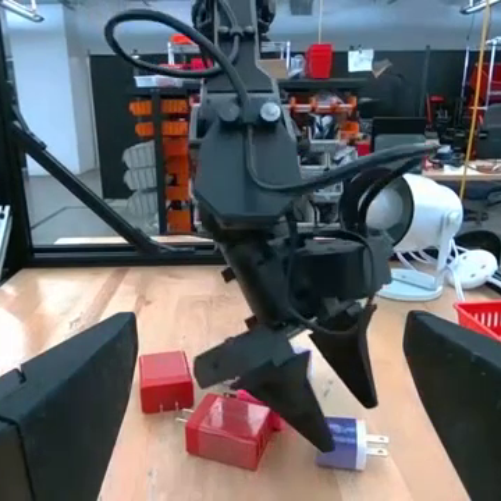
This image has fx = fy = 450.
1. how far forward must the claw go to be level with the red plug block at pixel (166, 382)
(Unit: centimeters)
22.2
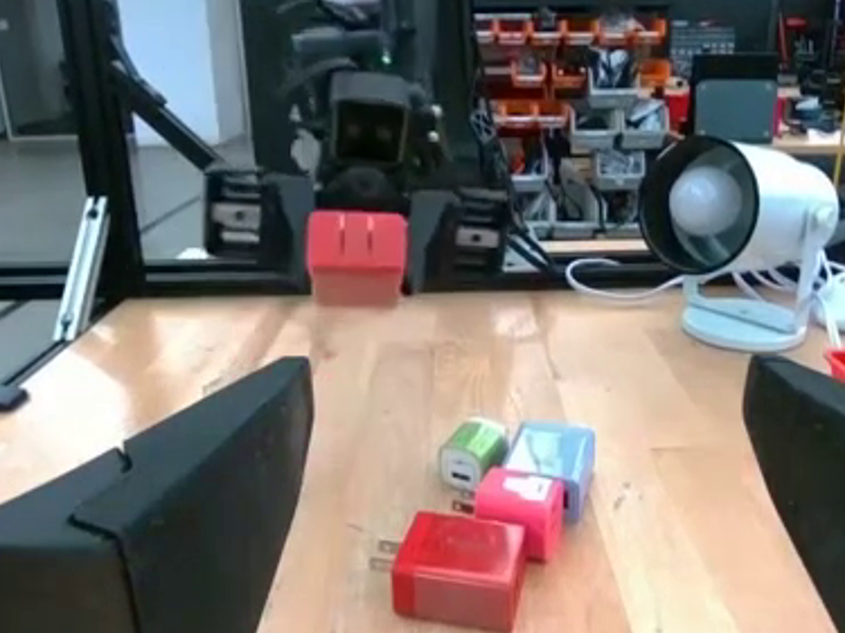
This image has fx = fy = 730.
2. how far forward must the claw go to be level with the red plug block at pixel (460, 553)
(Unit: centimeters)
16.1
